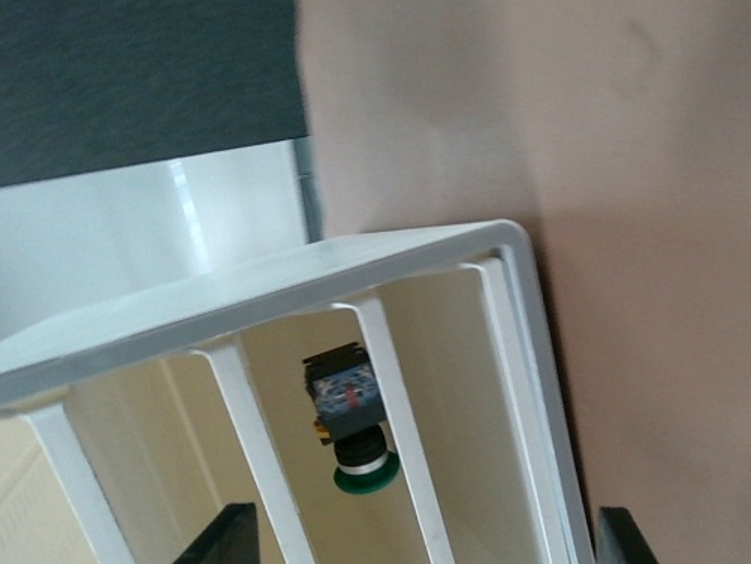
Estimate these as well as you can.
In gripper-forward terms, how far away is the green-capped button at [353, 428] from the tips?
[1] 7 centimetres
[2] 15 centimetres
2

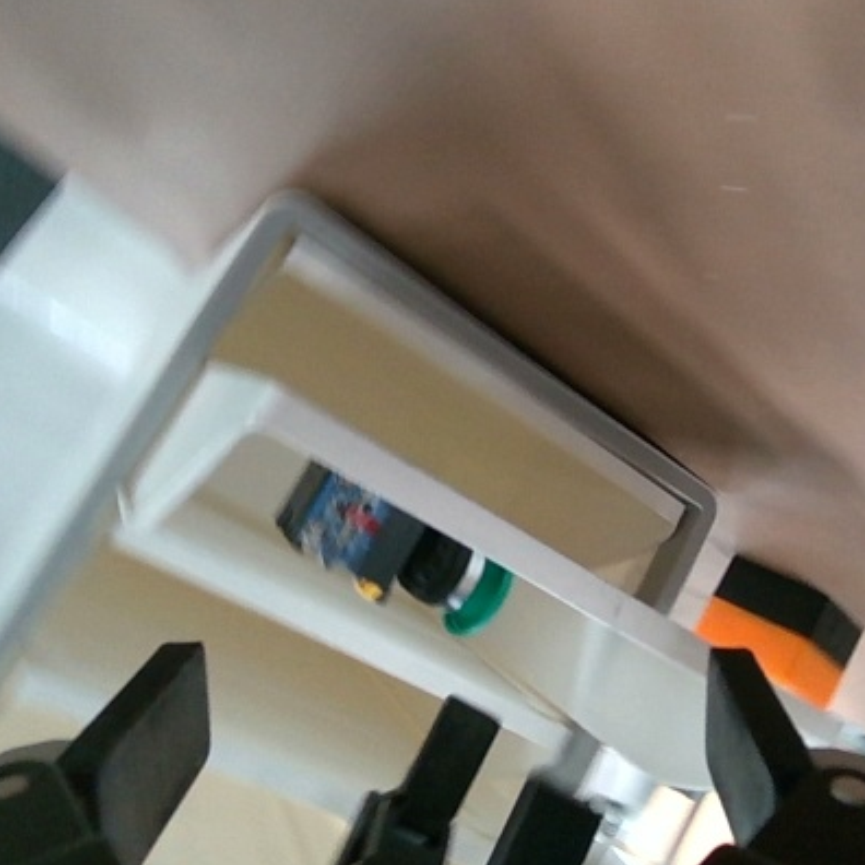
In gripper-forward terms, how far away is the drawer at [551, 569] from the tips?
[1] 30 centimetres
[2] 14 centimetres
2

